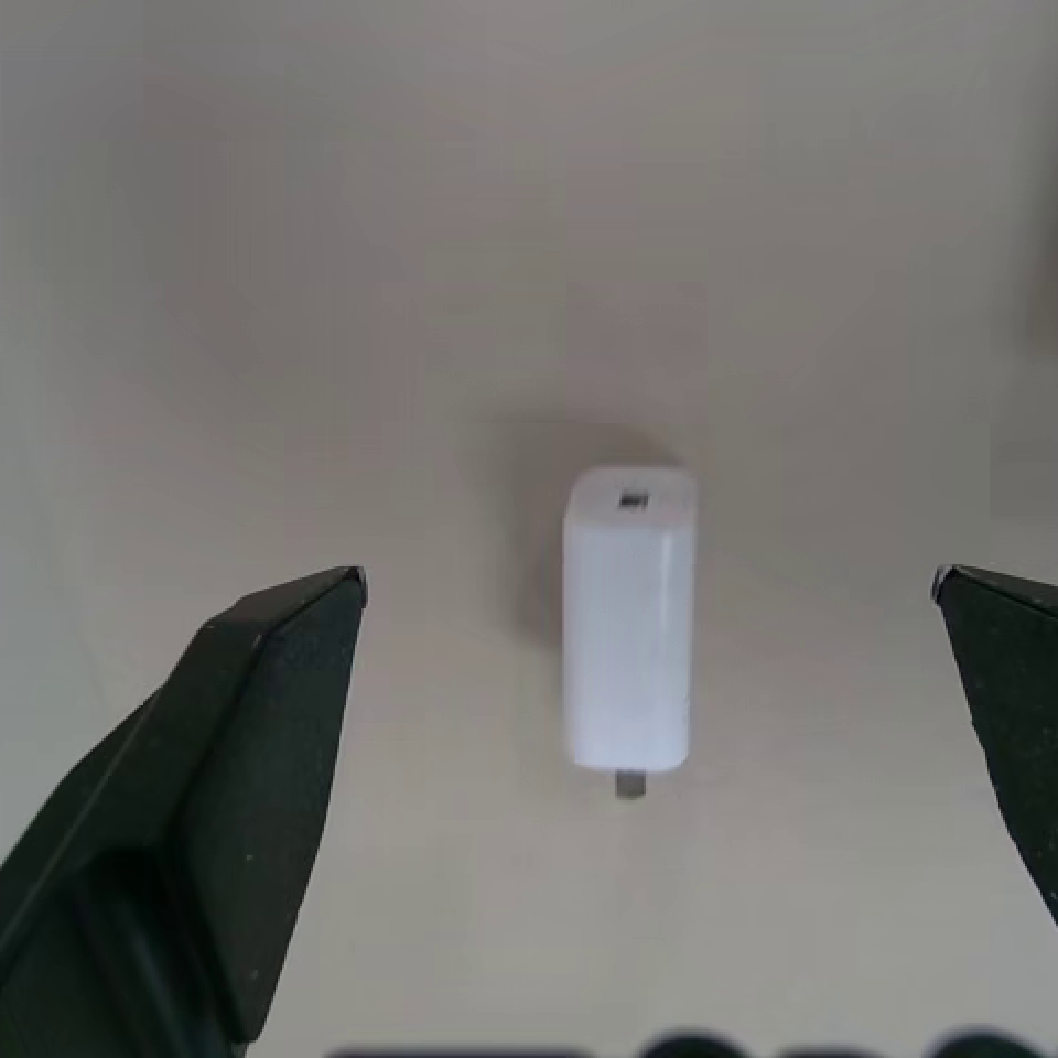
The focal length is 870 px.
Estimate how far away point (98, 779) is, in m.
0.062
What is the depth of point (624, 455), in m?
0.172
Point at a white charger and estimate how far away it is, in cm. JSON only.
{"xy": [627, 644], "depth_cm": 15.6}
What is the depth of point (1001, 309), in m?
0.155
